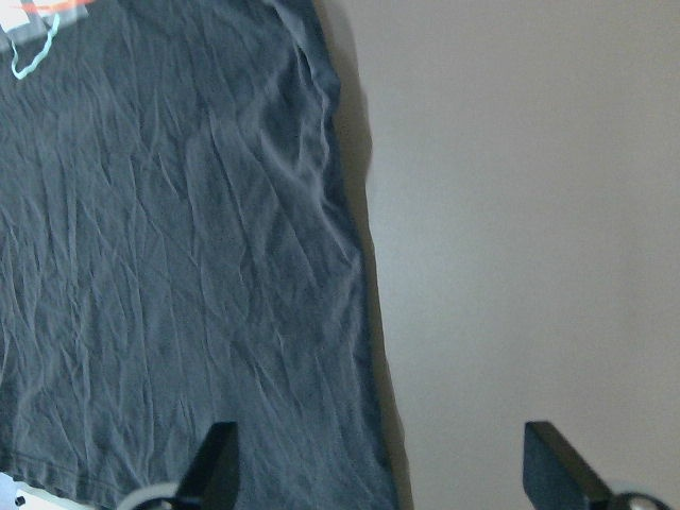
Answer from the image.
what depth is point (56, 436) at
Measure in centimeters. The depth is 39.3 cm.
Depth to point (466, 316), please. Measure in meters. I'd estimate 0.243 m.
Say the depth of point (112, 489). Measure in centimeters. 36.3 cm.
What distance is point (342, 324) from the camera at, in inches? Somewhere near 10.8 in.
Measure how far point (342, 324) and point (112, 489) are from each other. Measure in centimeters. They're about 23.5 cm apart.
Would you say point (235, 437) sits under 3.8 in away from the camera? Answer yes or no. no
